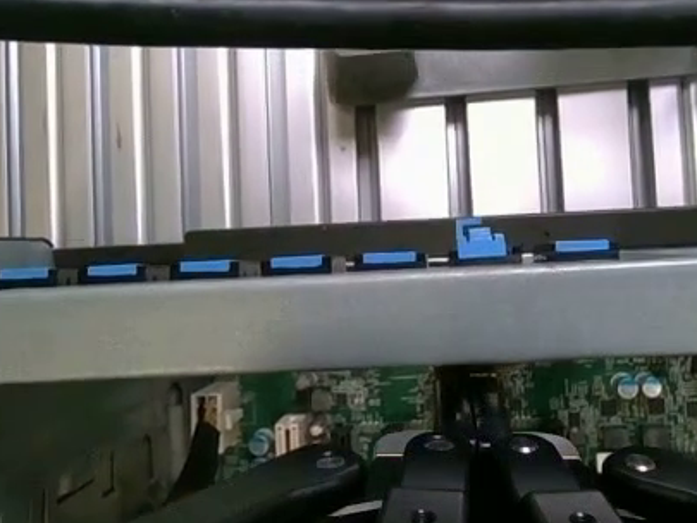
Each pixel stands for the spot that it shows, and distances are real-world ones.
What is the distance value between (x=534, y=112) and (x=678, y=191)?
71 mm

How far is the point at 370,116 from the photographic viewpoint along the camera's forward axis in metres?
0.30

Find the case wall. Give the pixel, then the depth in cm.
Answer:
(382, 313), 12.2 cm

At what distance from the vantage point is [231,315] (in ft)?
0.41

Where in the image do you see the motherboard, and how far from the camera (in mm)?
(673, 403), 258 mm

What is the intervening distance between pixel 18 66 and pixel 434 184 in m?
0.20

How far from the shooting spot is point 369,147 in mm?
297

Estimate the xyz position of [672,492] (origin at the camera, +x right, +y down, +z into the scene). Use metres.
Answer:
(0.048, 0.034, 0.098)

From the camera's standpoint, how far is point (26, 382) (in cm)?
13.3

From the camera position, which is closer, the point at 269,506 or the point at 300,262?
the point at 269,506

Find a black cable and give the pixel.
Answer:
(415, 14)

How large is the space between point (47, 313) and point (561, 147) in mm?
221

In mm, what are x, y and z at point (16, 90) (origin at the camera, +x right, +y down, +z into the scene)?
(-152, -79, 321)

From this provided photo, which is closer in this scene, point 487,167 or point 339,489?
point 339,489

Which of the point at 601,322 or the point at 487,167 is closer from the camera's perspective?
the point at 601,322

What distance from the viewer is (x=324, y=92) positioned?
29.9cm

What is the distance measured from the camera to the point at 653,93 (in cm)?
27.8

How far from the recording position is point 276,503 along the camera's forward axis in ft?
0.33

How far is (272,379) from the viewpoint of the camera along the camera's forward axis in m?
0.28

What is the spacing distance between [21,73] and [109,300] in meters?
0.24
